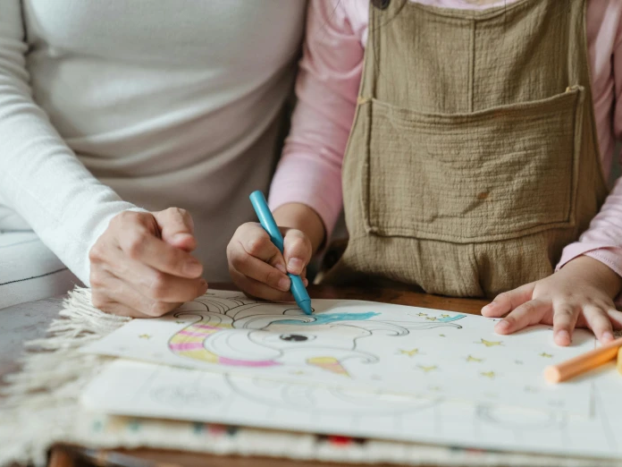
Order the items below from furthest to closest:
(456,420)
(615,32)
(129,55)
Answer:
(129,55), (615,32), (456,420)

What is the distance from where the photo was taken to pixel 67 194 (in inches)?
24.6

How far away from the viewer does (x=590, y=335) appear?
1.69ft

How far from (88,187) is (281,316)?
254 mm

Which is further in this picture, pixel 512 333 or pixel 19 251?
pixel 19 251

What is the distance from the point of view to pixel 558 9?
25.6 inches

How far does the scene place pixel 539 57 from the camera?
65 cm

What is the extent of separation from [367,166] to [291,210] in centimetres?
11

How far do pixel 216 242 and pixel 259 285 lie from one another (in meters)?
0.31

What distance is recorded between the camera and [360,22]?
757 mm

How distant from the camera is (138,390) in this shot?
1.24 feet

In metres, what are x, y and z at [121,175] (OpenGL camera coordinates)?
(-0.27, 0.08, -0.83)

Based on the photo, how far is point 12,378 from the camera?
15.9 inches

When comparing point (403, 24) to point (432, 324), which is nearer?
point (432, 324)

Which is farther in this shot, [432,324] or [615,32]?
[615,32]

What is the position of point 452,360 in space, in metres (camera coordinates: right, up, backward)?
(0.11, -0.10, -0.45)

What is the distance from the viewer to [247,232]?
2.04 feet

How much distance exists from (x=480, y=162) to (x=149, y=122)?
44 cm

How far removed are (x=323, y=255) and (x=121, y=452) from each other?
0.54m

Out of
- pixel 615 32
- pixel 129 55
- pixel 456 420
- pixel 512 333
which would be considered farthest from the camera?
pixel 129 55

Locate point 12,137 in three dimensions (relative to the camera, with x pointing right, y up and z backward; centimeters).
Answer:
(-34, 11, -67)

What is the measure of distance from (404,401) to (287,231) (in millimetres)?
309

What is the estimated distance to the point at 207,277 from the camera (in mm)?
886
